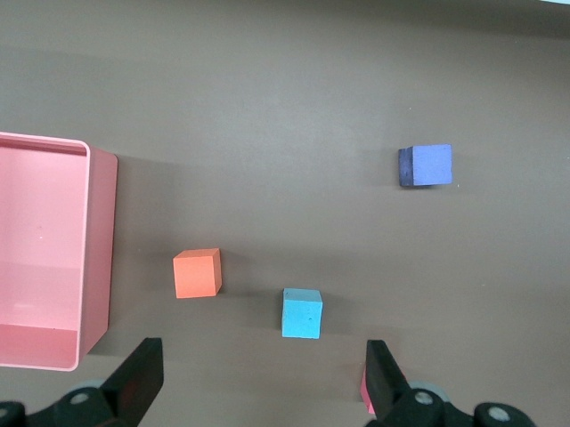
Prompt: My fingers vs the orange block at x=197, y=267: how far apart, left to right in inches? Roughly is fine. Just the number. Count right as positive.
Response: -5

Prompt: From the tips of the fingers, how far forward along the approach axis is the blue block at x=301, y=302 in inches? Roughly is fine. Just the number.
Response: 14

Prompt: Please say whether the blue block at x=301, y=302 lies to the right of the robot's hand.
Response: Yep.

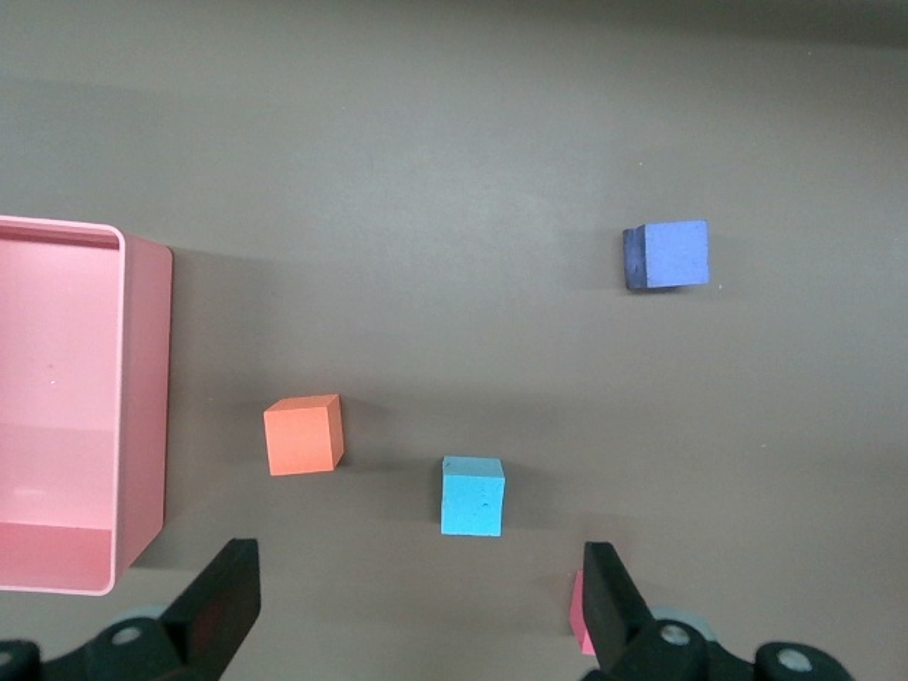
Prompt: My fingers vs the blue block at x=471, y=478: how far apart, left to right in inches? Roughly is fine. Just the number. Count right as positive.
Response: 1

Prompt: From the tips of the fingers, how far forward along the approach axis is the blue block at x=471, y=478 in inches? Roughly is fine. Just the number.
Response: 14

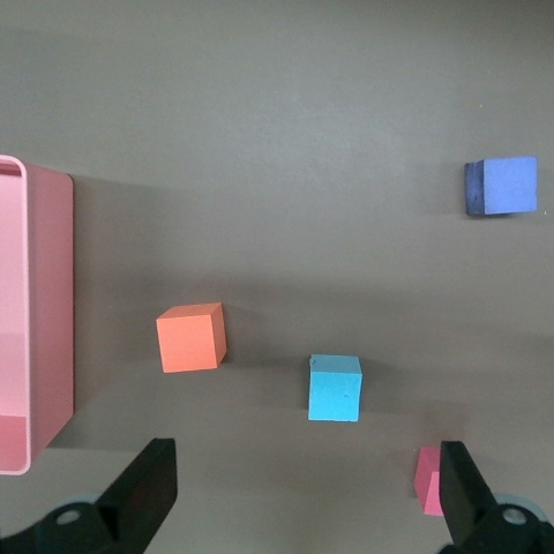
Prompt: From the tips of the fingers, how far forward along the approach axis is the blue block at x=336, y=375 in inches? Roughly is fine. Just the number.
Response: 13

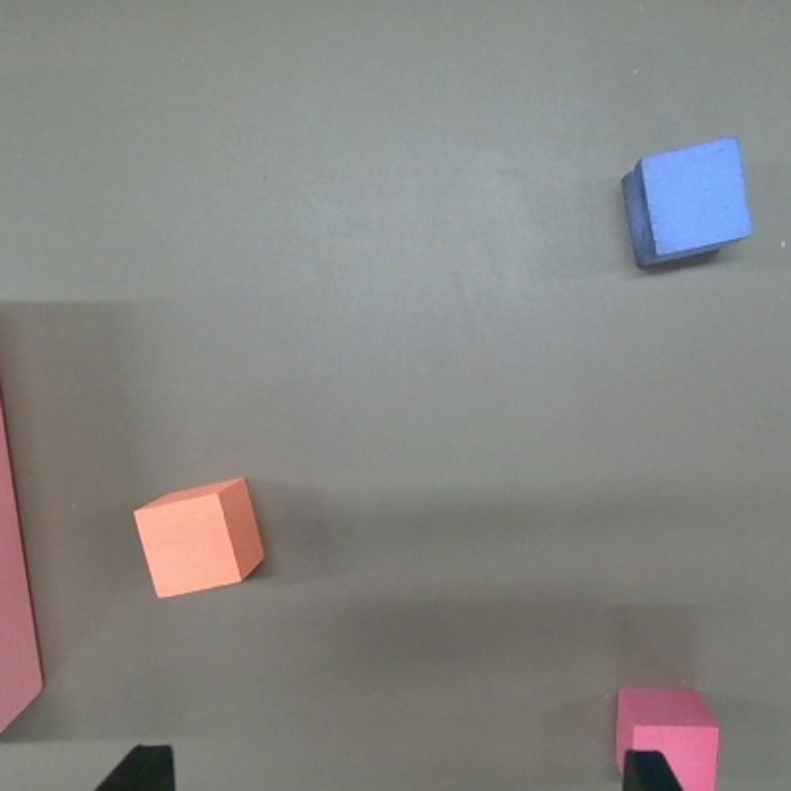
Prompt: From the tips of the fingers, how far forward along the approach axis is the blue block at x=685, y=195 in inches? Roughly is fine. Just the number.
Response: 12

